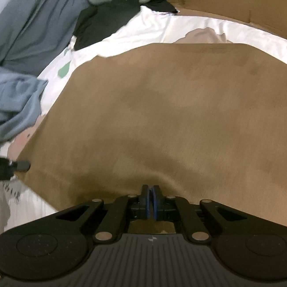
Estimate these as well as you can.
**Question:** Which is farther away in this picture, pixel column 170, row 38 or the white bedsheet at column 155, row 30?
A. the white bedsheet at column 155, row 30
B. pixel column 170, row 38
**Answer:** A

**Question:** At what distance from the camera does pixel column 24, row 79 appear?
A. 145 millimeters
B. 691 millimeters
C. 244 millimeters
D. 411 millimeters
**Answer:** D

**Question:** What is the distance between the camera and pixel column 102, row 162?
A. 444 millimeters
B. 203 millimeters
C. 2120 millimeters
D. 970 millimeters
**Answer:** B

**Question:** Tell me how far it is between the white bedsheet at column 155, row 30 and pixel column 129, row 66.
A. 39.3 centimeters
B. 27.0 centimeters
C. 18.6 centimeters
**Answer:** C

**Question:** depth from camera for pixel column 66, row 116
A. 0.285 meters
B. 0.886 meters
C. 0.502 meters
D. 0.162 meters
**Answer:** A

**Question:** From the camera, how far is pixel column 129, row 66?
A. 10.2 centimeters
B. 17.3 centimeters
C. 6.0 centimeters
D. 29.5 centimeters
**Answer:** D

